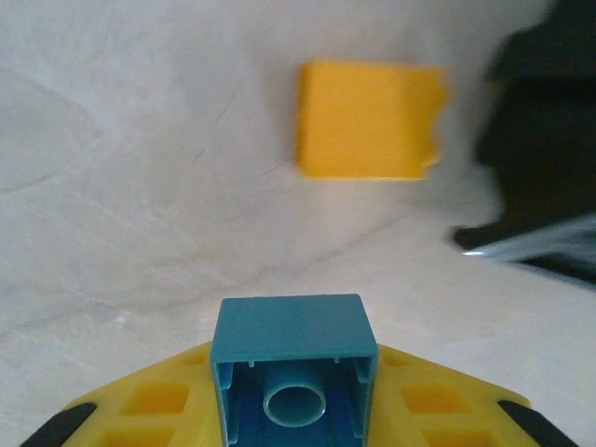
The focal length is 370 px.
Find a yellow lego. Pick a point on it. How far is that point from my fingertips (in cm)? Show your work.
Where the fingertips would meet: at (295, 363), depth ≈ 9.3 cm
Yellow lego: at (367, 115), depth ≈ 10.2 cm
Ahead = object depth - fingertip depth = 10.2 - 9.3 = 0.9 cm
Right of the fingertips ≈ 2.0 cm
Down from the fingertips ≈ -6.6 cm
Straight-line distance = √(ahead² + right² + down²) = √(0.9² + 2.0² + (-6.6)²) = 7.0 cm
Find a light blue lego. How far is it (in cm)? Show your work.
Position in the image: (296, 356)
Edges: (212, 370), (375, 370)
Span in pixels = 375 - 212 = 163 px
Real span ≈ 3.1 cm
Depth = focal length × real span / span in pixels = 370 × 3.1 / 163 = 7.0 cm
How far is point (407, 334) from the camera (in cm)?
15.3
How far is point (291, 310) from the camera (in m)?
0.08
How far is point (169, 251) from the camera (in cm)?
12.3
